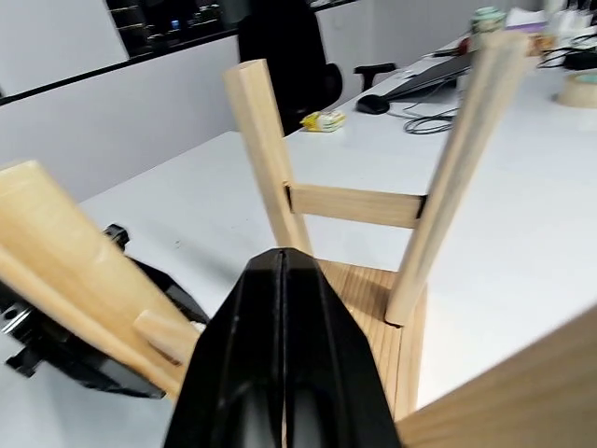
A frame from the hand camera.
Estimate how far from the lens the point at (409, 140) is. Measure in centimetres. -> 59.5
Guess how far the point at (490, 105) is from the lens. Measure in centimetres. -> 13.5
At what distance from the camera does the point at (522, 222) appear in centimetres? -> 35.7
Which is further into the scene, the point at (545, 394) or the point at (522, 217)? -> point at (522, 217)
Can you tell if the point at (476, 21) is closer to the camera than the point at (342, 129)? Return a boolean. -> False
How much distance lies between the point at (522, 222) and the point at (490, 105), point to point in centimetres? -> 30.0
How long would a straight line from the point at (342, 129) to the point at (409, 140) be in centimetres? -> 17.9
